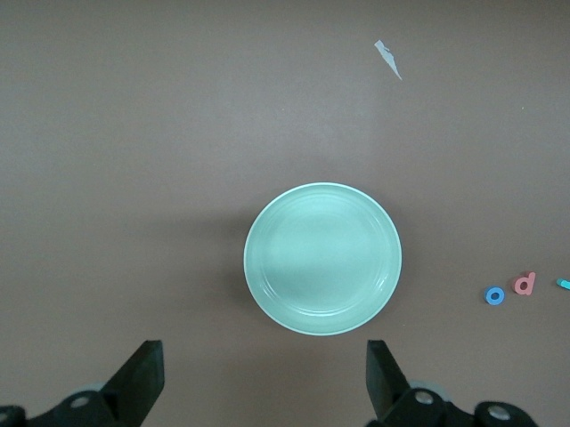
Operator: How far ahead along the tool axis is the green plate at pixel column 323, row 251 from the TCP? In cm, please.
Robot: 28.9 centimeters
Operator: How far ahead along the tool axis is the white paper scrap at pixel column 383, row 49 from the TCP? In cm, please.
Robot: 28.3 centimeters
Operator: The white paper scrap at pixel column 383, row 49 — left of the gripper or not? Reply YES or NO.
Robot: NO
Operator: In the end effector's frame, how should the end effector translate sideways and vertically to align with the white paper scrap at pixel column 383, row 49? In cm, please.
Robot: right by 12.8 centimeters and up by 24.7 centimeters
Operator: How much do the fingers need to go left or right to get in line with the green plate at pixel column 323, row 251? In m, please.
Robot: right by 0.057 meters
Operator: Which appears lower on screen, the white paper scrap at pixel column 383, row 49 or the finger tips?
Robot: the finger tips
